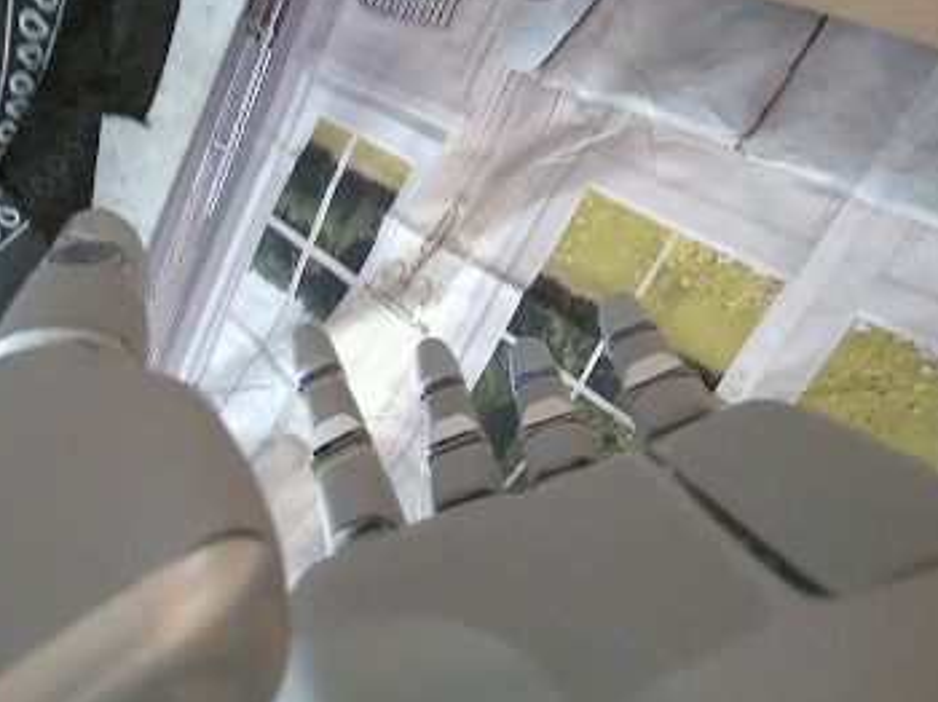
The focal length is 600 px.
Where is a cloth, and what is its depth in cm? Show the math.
Pixel: (682, 52)
Endpoints: (585, 18), (783, 84)
Apparent size = sqrt((783 - 585)^2 + (84 - 18)^2) = 209 px
True size: about 16.6 cm
Depth = focal length * true size / apparent size = 600 * 16.6 / 209 = 47.7 cm
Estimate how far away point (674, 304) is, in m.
0.424
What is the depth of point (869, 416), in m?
0.345
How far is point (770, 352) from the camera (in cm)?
38.5
